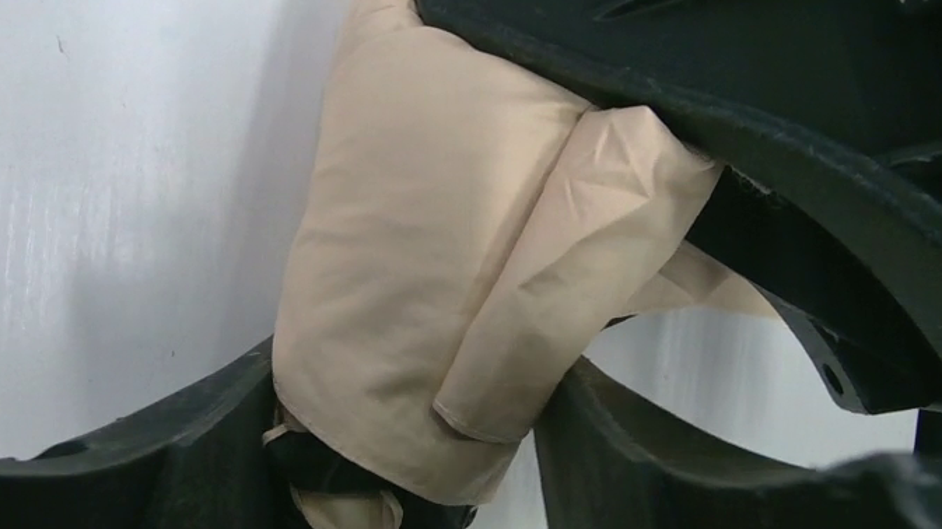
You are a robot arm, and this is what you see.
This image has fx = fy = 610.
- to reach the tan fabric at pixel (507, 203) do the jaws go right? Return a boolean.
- true
